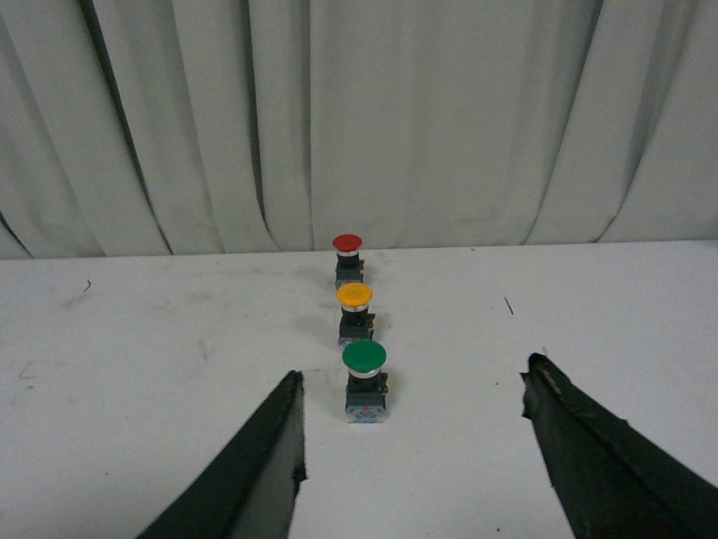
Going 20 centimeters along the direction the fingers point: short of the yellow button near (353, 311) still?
Yes
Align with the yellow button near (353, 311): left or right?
Left
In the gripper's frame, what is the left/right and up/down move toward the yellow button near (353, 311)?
1.5 centimeters to the left, then 20.2 centimeters down
